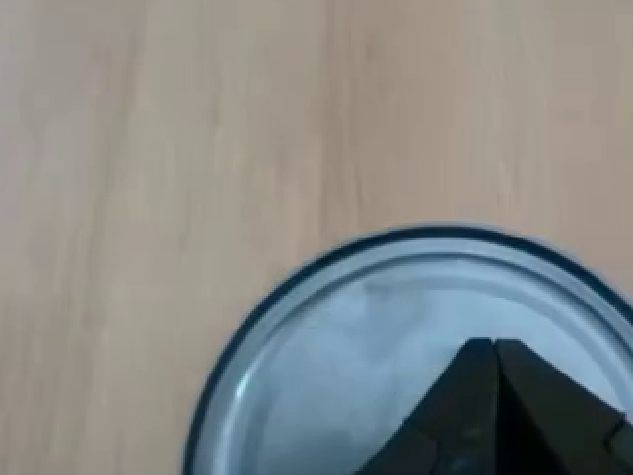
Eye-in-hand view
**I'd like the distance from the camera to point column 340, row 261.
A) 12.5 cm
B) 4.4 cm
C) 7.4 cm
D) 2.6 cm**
A)

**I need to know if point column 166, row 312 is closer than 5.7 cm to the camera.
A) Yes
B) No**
B)

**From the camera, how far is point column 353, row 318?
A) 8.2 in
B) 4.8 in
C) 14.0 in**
B)

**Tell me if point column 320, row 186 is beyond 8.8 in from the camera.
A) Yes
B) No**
B)

